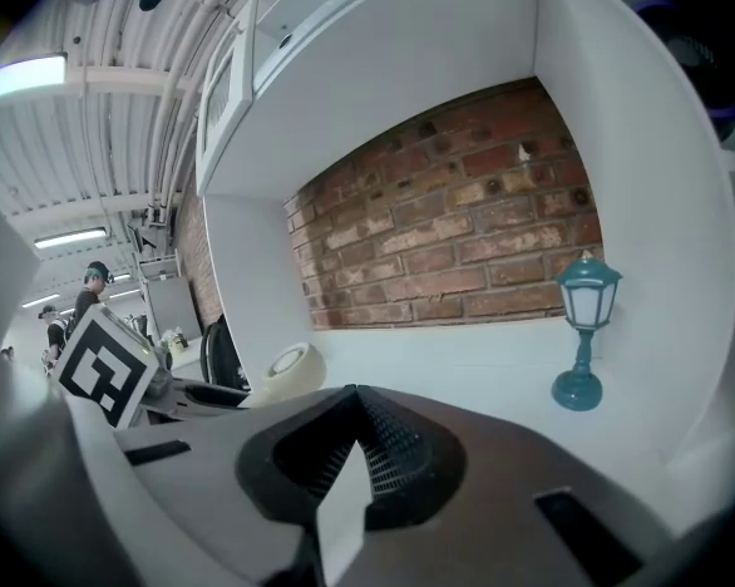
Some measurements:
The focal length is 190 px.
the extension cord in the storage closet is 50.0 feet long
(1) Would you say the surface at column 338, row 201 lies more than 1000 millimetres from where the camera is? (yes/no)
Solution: No
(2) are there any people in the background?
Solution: yes, over on the left
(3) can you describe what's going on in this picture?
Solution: a wide-angle view from a gripper looks into a white shelf or cabinet with a brick backing, where a small teal lantern-style lamp stands on the right and a rounded cream object sits on the left. off to the left there's a black and white square marker and a few people in a room with a white ceiling, exposed pipes and strip lights.
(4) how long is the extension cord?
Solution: 50.0 feet
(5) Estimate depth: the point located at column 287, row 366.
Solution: 192 millimetres
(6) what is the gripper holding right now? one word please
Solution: nothing
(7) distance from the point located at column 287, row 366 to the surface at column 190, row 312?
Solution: 2791 millimetres
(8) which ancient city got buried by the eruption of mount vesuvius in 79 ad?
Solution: pompeii was buried by that eruption, along with nearby herculaneum.
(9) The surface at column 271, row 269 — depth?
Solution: 498 millimetres
